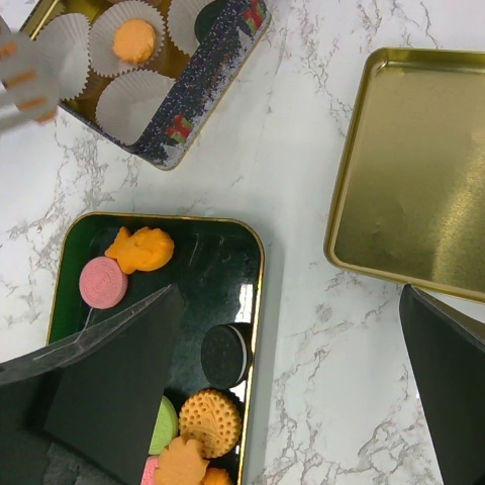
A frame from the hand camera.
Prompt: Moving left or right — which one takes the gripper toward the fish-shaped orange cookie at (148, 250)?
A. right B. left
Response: B.

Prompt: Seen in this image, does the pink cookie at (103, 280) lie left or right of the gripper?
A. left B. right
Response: A.

